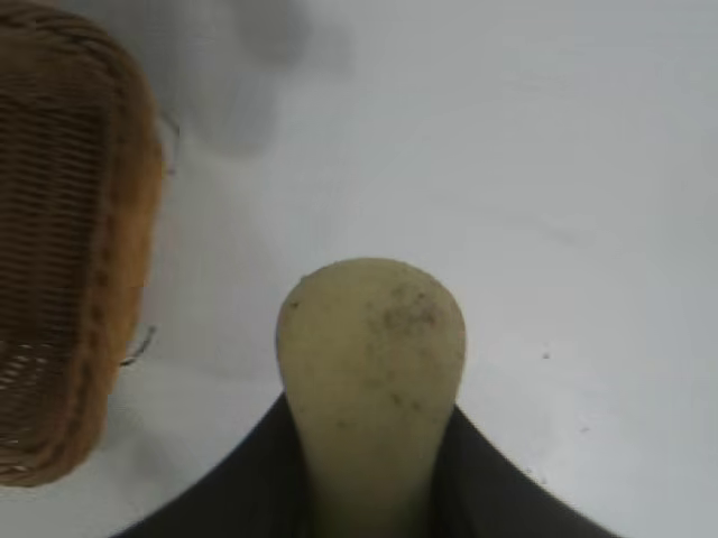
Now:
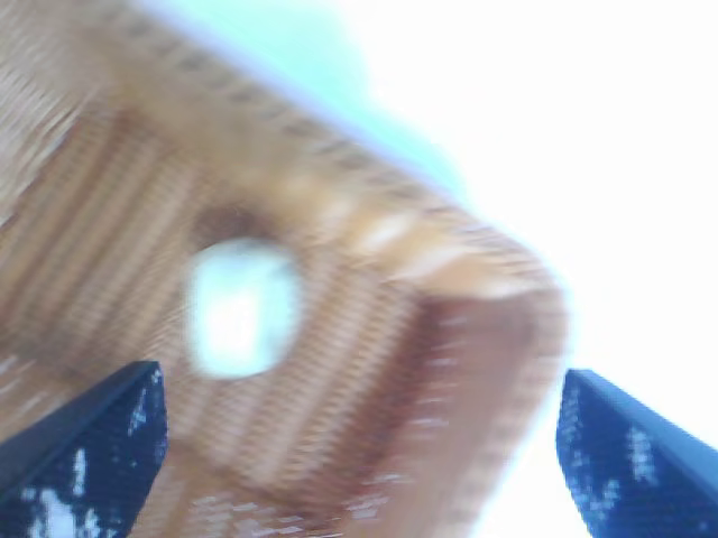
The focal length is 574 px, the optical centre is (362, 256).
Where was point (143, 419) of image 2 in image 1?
on the gripper
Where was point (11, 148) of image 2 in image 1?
out of view
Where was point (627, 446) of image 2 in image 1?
on the gripper
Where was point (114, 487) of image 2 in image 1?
on the gripper
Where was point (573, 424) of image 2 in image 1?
on the gripper
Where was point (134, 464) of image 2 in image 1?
on the gripper
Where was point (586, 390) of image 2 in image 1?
on the gripper
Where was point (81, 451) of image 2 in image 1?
on the gripper
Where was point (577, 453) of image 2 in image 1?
on the gripper
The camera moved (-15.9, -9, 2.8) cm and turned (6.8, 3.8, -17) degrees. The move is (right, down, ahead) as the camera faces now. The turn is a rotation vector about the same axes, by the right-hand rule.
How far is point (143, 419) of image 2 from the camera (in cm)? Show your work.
Match in image 1: it moves with the camera, so can't triangulate
Depth ≈ 10.9 cm
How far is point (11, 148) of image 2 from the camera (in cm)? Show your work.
Match in image 1: out of view, so can't triangulate
Depth ≈ 25.2 cm
